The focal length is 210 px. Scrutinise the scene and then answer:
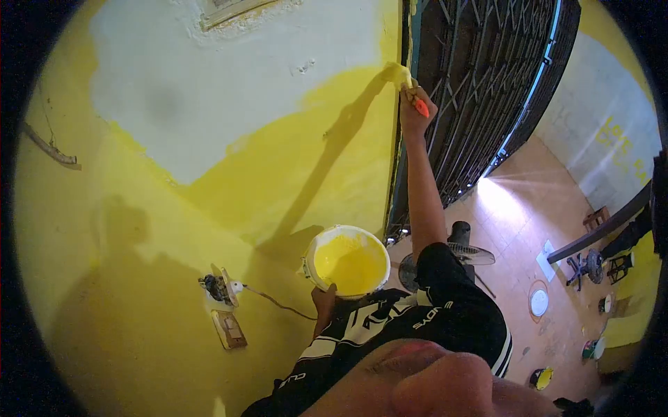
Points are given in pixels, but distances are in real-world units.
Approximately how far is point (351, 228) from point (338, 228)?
0.053 m

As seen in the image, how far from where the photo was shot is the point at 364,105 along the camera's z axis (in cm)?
50.2

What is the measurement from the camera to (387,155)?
737 mm

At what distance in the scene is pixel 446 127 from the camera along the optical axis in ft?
2.756

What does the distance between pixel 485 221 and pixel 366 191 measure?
175.1cm

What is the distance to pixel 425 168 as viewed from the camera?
41.7 cm

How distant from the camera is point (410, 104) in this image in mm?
399

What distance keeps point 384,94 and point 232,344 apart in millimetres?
660

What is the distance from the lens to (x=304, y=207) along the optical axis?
739mm

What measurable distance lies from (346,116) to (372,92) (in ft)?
0.308

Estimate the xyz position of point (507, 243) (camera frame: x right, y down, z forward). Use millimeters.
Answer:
(1704, 403, 1689)

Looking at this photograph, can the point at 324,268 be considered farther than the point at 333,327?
Yes

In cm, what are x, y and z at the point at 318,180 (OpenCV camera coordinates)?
(-7.4, -7.5, 66.4)

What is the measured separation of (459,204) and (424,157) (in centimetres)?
198.6

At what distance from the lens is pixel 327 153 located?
583 millimetres

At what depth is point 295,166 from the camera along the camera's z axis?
0.562 metres

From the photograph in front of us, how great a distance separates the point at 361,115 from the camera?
52.3cm

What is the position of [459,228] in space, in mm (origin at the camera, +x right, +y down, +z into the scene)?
(581, 116, 942)

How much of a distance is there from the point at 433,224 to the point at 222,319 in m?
0.457
